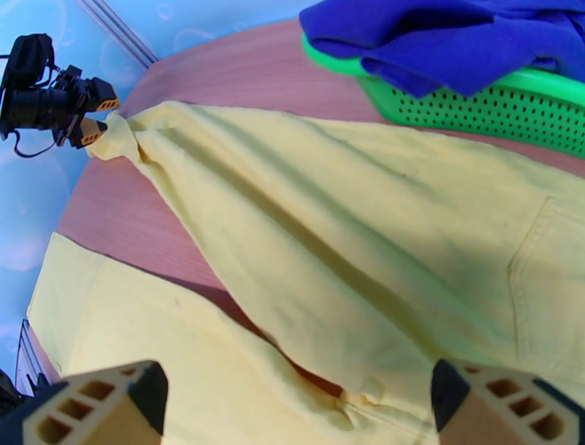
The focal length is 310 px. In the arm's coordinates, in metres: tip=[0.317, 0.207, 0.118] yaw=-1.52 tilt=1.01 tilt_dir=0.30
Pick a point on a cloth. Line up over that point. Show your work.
Cloth: pixel (382, 251)
Where the gripper would land: (366, 378)
Error right in the picture ≈ 0.017 m
Error up in the picture ≈ 0.085 m
Picture right, in the arm's axes = (cos(yaw), sin(yaw)) = (cos(-1.52), sin(-1.52)) = (0.051, -0.999)
Picture up, in the arm's axes = (-sin(yaw), cos(yaw)) = (0.999, 0.051)
Move = error right * picture right + error up * picture up = 0.017 * (0.051, -0.999) + 0.085 * (0.999, 0.051) = (0.086, -0.013) m
New position = tip + move = (0.317, 0.207) + (0.086, -0.013) = (0.403, 0.194) m
Length of the move = sqrt(0.086^2 + (-0.013)^2) = 0.087 m
Lined up already (within 0.02 m)? 0.087 >= 0.02, so no
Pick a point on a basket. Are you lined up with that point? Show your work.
Basket: pixel (534, 107)
Where the gripper would land: (366, 378)
Error right in the picture ≈ 0.144 m
Error up in the picture ≈ 0.132 m
Picture right, in the arm's axes = (cos(yaw), sin(yaw)) = (cos(-1.52), sin(-1.52)) = (0.051, -0.999)
Picture up, in the arm's axes = (-sin(yaw), cos(yaw)) = (0.999, 0.051)
Move = error right * picture right + error up * picture up = 0.144 * (0.051, -0.999) + 0.132 * (0.999, 0.051) = (0.139, -0.137) m
New position = tip + move = (0.317, 0.207) + (0.139, -0.137) = (0.456, 0.070) m
Length of the move = sqrt(0.139^2 + (-0.137)^2) = 0.195 m
Lined up (within 0.02 m)? 0.195 >= 0.02, so no
